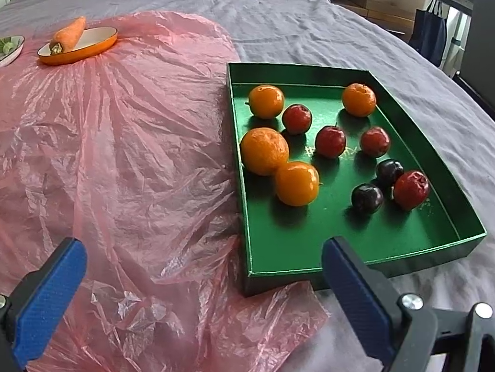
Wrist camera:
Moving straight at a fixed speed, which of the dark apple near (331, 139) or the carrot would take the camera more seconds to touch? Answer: the carrot
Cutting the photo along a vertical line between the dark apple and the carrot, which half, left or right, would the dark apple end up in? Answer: right
